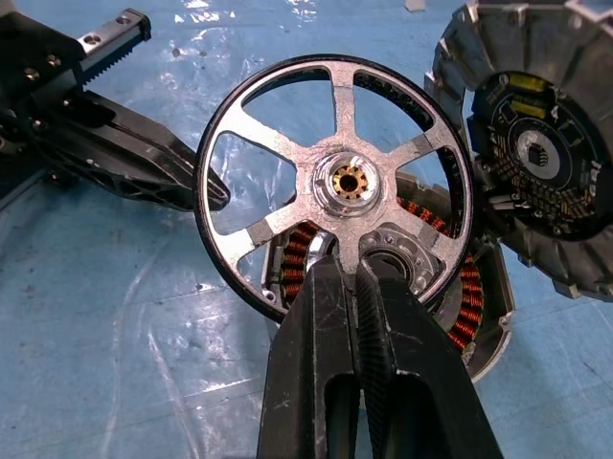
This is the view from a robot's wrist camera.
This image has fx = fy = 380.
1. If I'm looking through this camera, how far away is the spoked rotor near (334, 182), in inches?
4.0
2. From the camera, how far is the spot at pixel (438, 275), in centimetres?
10.3
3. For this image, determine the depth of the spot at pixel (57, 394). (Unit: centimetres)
13.9
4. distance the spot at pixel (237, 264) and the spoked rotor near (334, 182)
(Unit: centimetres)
3.4
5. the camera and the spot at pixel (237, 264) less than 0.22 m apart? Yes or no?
Yes.
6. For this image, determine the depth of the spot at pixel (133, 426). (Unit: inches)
5.3
